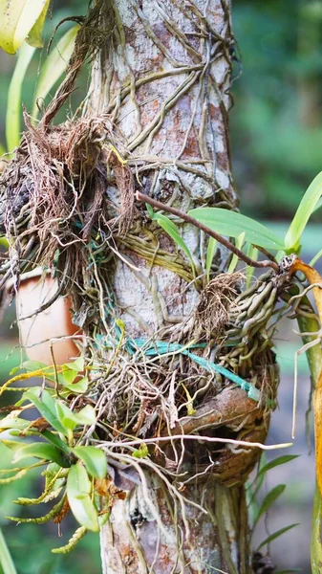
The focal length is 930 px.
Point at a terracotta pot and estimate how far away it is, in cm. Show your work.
Pixel: (45, 320)
Opposite edges: (31, 272), (58, 364)
Size in the image = √((58 - 31)² + (364 - 272)²) = 96 px
Real size ≈ 11.0 cm
Depth = focal length × real size / size in the image = 930 × 11.0 / 96 = 106.6 cm
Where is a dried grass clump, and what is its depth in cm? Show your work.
Pixel: (216, 304)
Opposite edges: (200, 336), (229, 274)
Size in the image = √((229 - 200)² + (336 - 274)²) = 68 px
Real size ≈ 6.8 cm
Depth = focal length × real size / size in the image = 930 × 6.8 / 68 = 93.0 cm
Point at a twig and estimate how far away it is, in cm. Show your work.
Pixel: (204, 230)
Opposite edges: (136, 191), (277, 272)
Size in the image = √((277 - 136)² + (272 - 191)²) = 163 px
Real size ≈ 14.3 cm
Depth = focal length × real size / size in the image = 930 × 14.3 / 163 = 81.6 cm
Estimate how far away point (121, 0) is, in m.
0.966
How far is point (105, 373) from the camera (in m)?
0.924
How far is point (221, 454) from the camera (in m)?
0.939
